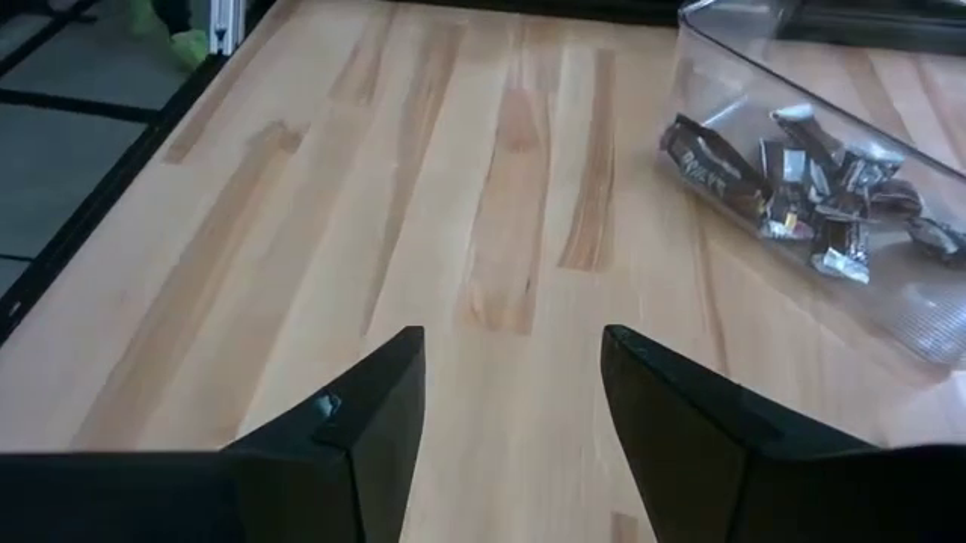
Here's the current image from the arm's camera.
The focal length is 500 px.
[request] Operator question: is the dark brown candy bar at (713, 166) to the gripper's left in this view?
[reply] no
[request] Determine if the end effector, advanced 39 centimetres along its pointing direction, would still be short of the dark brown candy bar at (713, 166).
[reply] no
